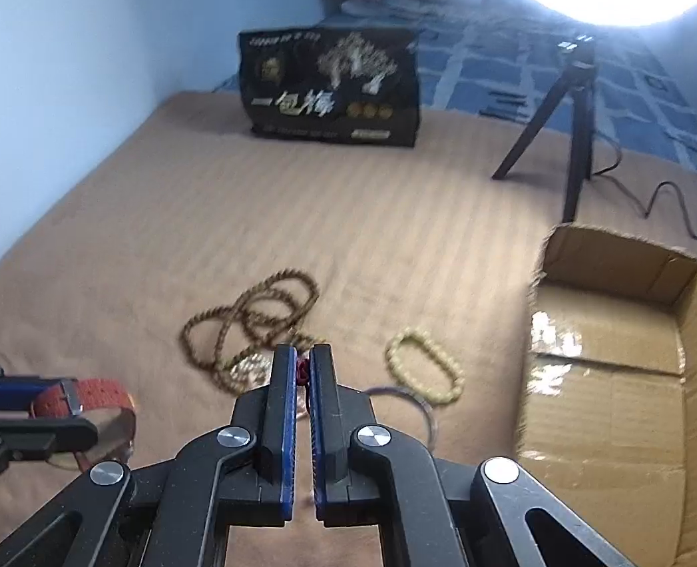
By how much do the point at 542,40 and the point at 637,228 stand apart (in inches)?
28.12

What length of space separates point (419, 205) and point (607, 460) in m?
0.308

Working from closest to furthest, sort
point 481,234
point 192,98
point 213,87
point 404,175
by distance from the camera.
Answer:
1. point 481,234
2. point 404,175
3. point 192,98
4. point 213,87

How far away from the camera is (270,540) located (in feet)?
0.753

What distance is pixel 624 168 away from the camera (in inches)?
17.49

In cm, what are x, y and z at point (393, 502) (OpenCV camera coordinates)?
(0.9, 3.9, 6.5)

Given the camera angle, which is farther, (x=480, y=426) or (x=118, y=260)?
(x=118, y=260)

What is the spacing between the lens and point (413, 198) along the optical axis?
435mm

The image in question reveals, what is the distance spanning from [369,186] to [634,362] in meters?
0.332

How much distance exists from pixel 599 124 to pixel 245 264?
1.925ft

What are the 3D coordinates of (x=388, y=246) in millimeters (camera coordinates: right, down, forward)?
(39, -35, 392)

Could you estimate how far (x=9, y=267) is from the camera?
415 mm

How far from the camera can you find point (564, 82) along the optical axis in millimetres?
324

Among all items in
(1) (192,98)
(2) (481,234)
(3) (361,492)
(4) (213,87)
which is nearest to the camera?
(3) (361,492)

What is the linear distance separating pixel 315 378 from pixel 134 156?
1.950 feet

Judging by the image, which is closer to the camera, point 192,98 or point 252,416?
point 252,416

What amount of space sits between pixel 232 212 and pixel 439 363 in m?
0.281

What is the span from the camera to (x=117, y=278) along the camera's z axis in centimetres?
39.0

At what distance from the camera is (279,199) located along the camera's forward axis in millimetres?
452

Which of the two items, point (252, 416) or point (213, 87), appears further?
point (213, 87)

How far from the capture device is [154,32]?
0.562 metres

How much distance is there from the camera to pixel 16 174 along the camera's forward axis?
42.5 cm

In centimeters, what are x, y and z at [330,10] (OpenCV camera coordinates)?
(-3.4, -81.0, 102.8)
